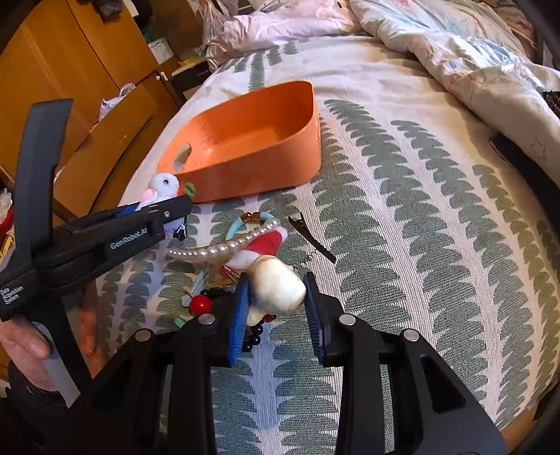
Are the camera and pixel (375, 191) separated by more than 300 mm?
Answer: No
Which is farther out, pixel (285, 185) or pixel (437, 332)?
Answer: Pixel (285, 185)
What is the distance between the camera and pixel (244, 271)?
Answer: Approximately 115 mm
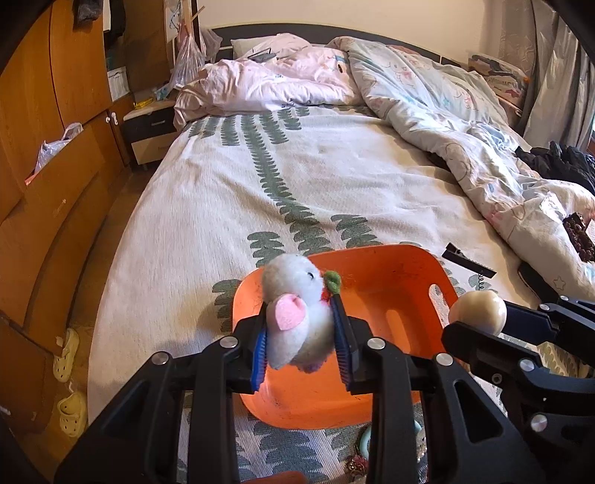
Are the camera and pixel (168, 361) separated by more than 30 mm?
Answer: Yes
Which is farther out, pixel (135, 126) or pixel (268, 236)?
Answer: Pixel (135, 126)
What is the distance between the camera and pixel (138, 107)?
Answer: Approximately 1012 mm
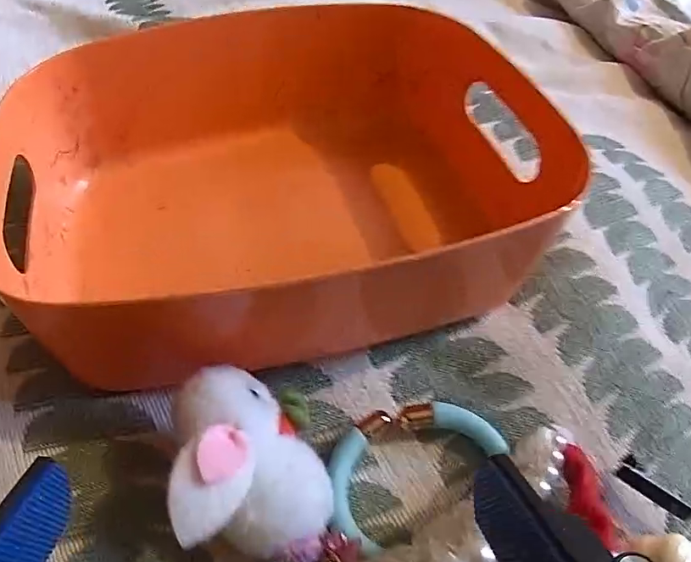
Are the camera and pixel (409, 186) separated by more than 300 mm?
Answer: No
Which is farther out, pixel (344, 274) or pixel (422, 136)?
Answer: Pixel (422, 136)
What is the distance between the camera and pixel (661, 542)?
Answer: Approximately 124 mm
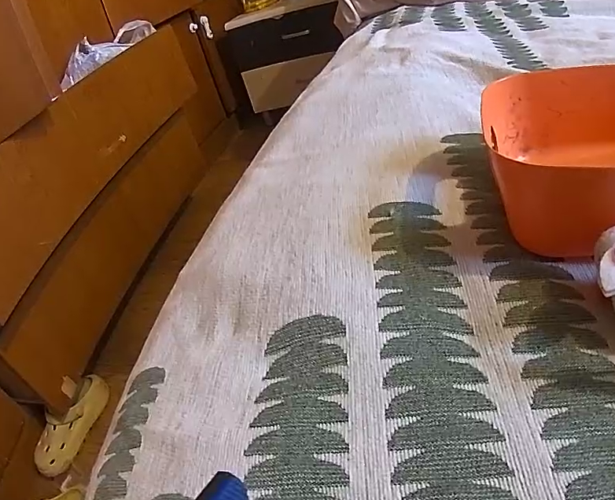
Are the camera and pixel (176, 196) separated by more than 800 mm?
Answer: Yes
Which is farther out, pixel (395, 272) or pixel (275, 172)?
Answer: Pixel (275, 172)
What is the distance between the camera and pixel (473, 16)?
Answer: Approximately 735 mm
